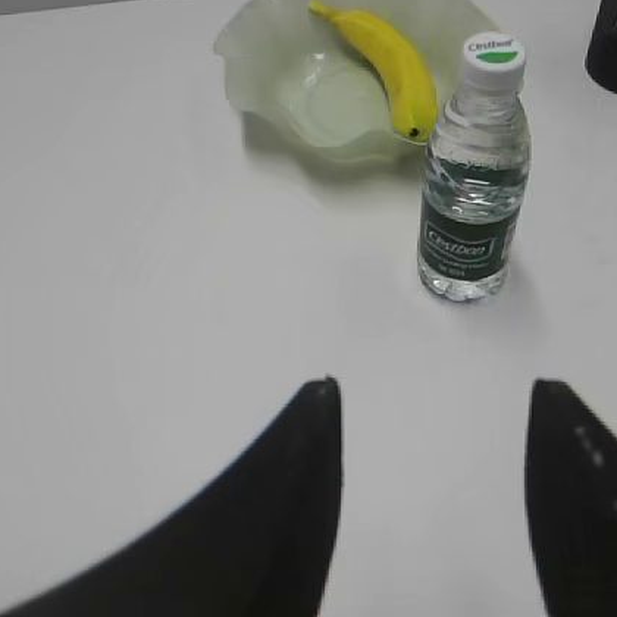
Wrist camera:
Question: Does the bottle at pixel 472,178 surpass 10 cm in width? Return a boolean.
Answer: false

